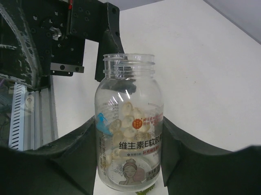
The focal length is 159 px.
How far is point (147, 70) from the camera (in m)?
0.102
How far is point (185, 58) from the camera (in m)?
0.526
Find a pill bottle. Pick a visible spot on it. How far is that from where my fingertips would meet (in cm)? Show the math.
Where the fingertips would meet: at (129, 117), depth ~ 14.9 cm
Pill bottle: at (128, 133), depth ~ 9.8 cm
Ahead = object depth - fingertip depth = 9.8 - 14.9 = -5.1 cm
Right of the fingertips ~ 0.0 cm
Down from the fingertips ~ 0.4 cm
Total distance = sqrt(ahead**2 + right**2 + down**2) = sqrt((-5.1)**2 + 0.0**2 + 0.4**2) = 5.1 cm
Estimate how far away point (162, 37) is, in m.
0.596
